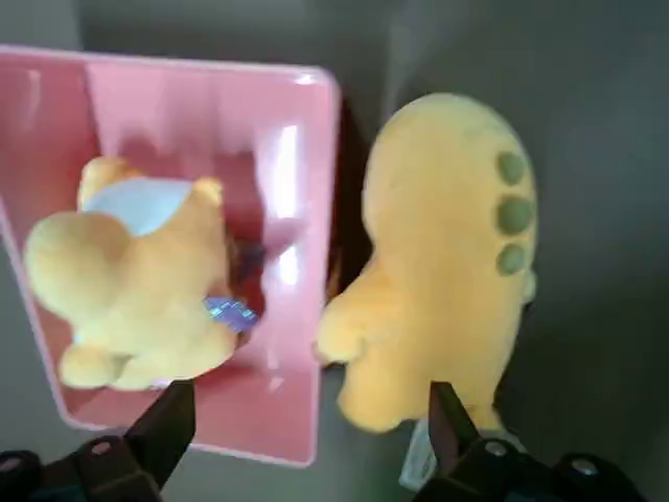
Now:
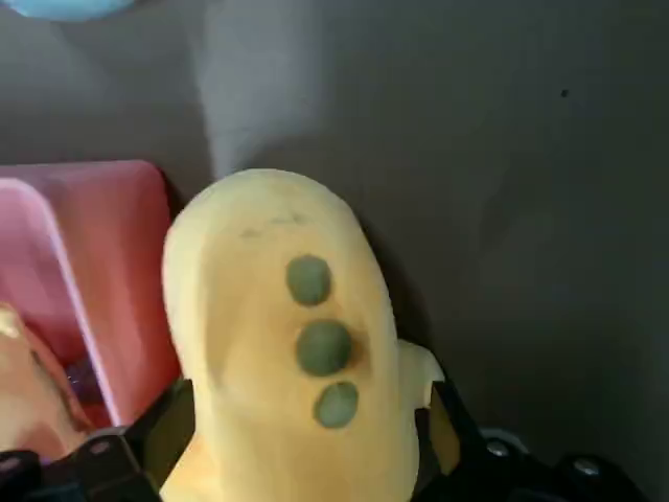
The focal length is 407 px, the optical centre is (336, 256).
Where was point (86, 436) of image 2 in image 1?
[238, 300]
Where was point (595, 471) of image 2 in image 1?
on the gripper
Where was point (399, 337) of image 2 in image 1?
hidden
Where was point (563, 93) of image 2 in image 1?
out of view
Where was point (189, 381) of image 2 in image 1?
on the gripper
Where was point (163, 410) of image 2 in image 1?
on the gripper
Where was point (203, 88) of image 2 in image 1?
[393, 26]
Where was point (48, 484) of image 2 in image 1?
on the gripper
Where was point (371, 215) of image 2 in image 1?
hidden
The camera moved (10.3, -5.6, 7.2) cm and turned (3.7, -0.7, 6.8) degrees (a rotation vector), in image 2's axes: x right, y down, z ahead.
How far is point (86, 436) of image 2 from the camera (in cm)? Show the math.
Same point in image 1: (238, 300)
Lens distortion: small
Corrected for the turn = (238, 300) rotated by (-3.7, 0.7, -6.8) degrees = (250, 338)
Parallax in x = 250 − 86 = 164 px
Pixels from centre = 250 − 336 = -86 px
Depth = (focal length × move right − pixels from centre × move ahead) / parallax = (407 × 10.3 − (-86) × 7.2) / 164 = (4192.1 − (-619.2)) / 164 = 4811.3 / 164 = 29.3 cm
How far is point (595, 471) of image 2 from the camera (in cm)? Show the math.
Same point in image 1: it moves with the camera, so can't triangulate
Depth by eye ≈ 8.7 cm
